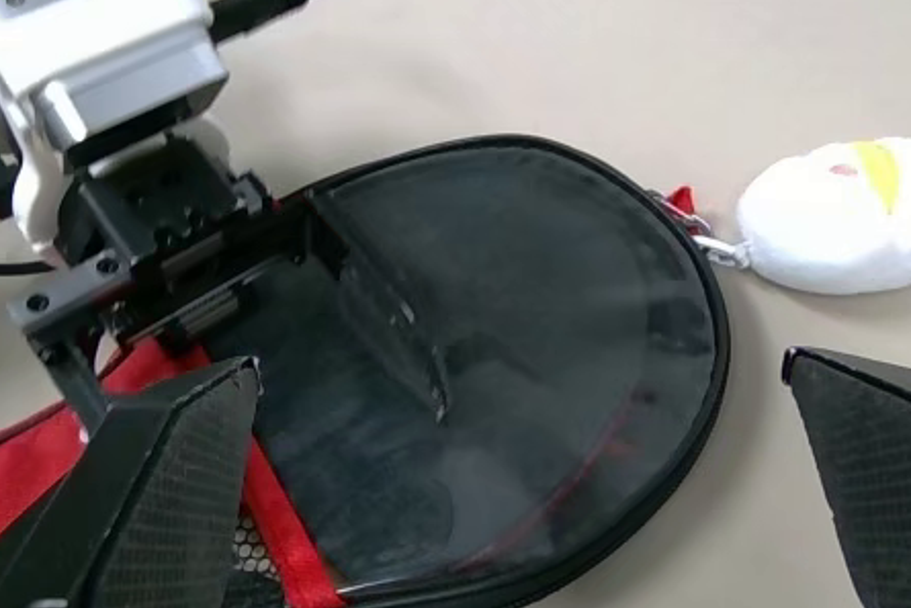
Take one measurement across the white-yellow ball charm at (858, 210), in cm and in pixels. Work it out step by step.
Actual span ≈ 4.8 cm
Edges: (851, 143), (868, 292)
Apparent span = sqrt((868 - 851)^2 + (292 - 143)^2) = 150 px
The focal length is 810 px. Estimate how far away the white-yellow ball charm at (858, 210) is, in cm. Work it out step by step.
Depth = focal length * actual span / apparent span = 810 * 4.8 / 150 = 25.9 cm
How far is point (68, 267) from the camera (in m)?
0.23
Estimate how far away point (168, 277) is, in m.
0.22
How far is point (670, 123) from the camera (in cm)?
33.1
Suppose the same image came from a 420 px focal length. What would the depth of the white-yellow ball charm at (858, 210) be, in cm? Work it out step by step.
Depth = focal length * actual span / apparent span = 420 * 4.8 / 150 = 13.4 cm
